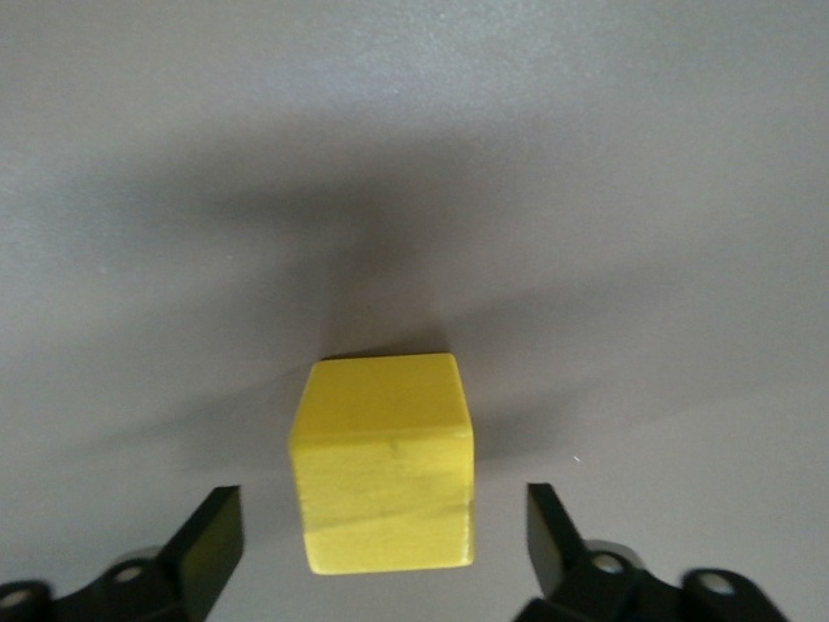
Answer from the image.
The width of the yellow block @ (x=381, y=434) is 4.8 cm.
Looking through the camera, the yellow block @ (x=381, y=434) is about 13.2 cm away.
